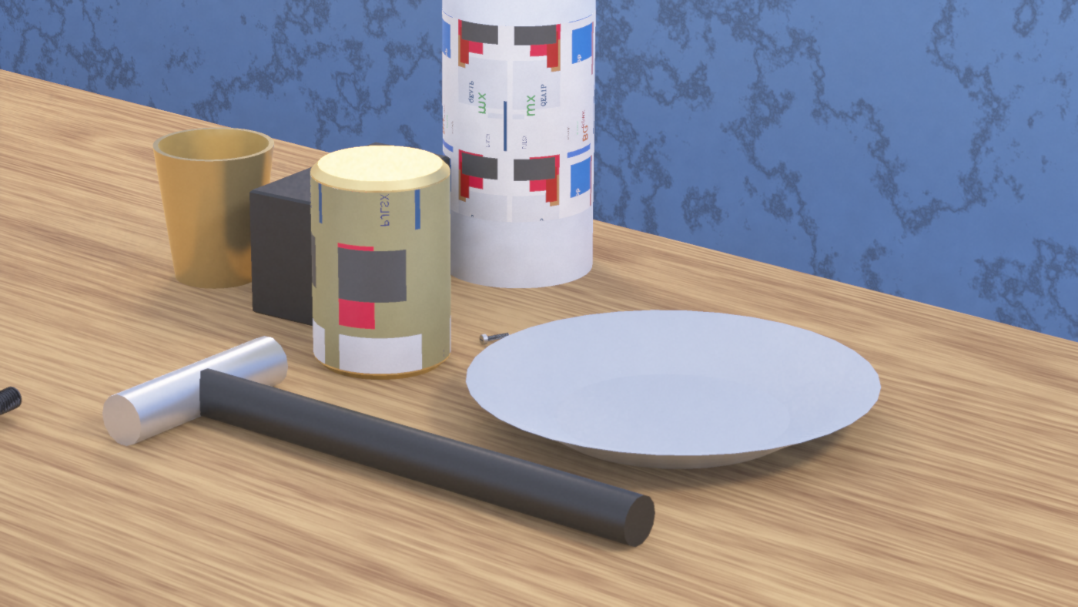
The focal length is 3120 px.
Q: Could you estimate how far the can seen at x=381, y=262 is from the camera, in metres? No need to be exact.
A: 1.6 m
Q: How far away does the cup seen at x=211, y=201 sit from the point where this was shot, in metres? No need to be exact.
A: 1.8 m
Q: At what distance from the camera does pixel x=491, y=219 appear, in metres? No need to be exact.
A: 1.8 m
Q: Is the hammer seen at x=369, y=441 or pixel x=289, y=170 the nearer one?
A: The hammer seen at x=369, y=441
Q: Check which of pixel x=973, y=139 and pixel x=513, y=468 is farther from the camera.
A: Pixel x=973, y=139
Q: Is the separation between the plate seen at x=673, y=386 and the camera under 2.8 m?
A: Yes
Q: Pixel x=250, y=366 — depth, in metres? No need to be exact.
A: 1.6 m
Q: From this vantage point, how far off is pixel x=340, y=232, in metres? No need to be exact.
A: 1.6 m
